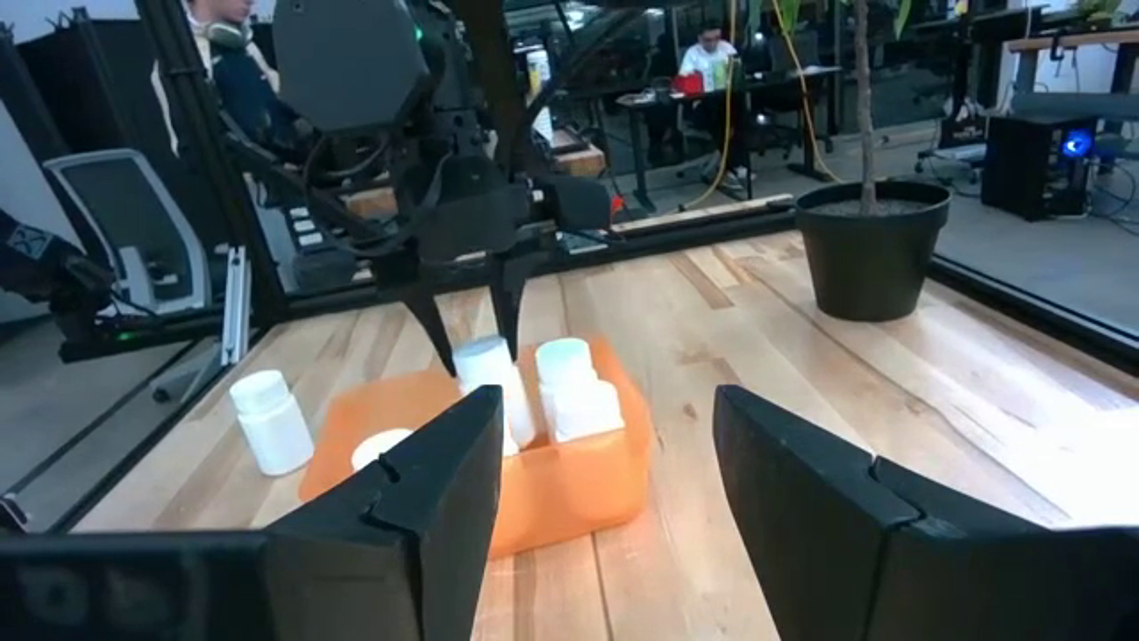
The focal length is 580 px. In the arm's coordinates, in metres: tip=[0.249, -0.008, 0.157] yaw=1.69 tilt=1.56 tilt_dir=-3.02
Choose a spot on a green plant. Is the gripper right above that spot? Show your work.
Green plant: at (869, 248)
Spot straight below the gripper: below the picture
Offset right in the picture ≈ 0.220 m
Offset up in the picture ≈ 0.359 m
Picture right, in the arm's axes = (cos(yaw), sin(yaw)) = (cos(1.69), sin(1.69)) = (-0.119, 0.993)
Picture up, in the arm's axes = (-sin(yaw), cos(yaw)) = (-0.993, -0.119)
Move = offset right × picture right + offset up × picture up = 0.220 × (-0.119, 0.993) + 0.359 × (-0.993, -0.119) = (-0.383, 0.176) m
New position = tip + move = (0.249, -0.008) + (-0.383, 0.176) = (-0.134, 0.168) m
Distance to move = √((-0.383)² + 0.176²) = 0.422 m
Lined up (within 0.02 m)? 0.422 ≥ 0.02, so no
